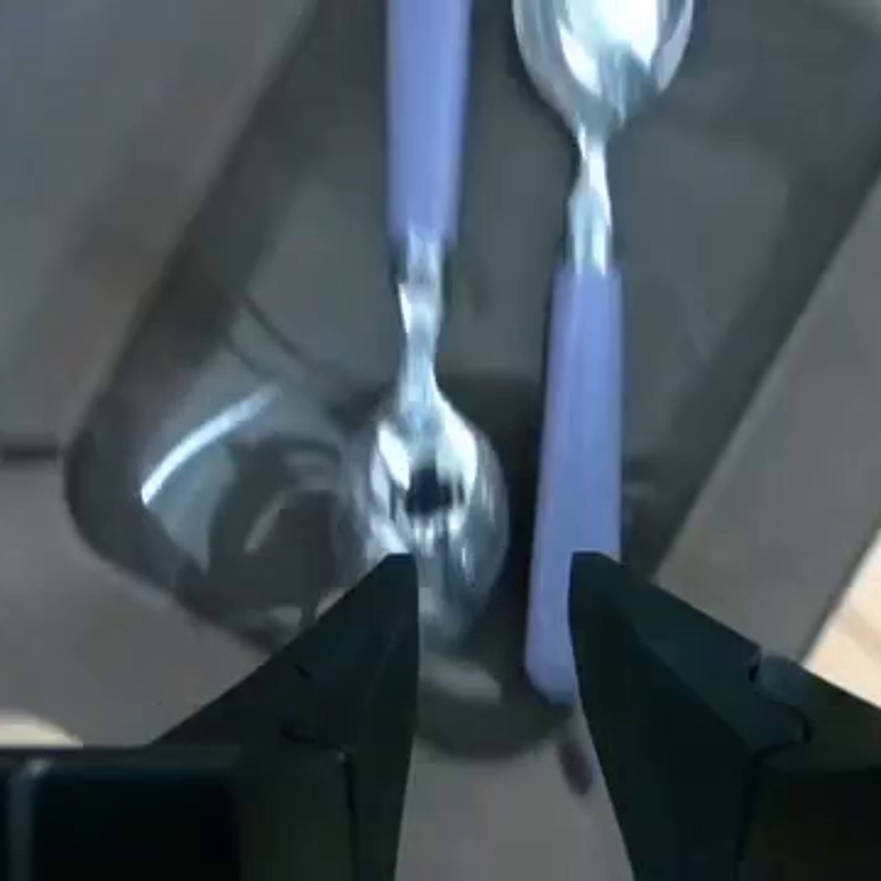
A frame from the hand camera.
### Which way should you move, and how far in each direction, so you point directly at the spoon near [600, 45] (cm)? Positive means right and up.
2.2, 7.4

### tcp to the spoon near [600, 45] along the approach axis, how far
Report lengths in cm.
7.6

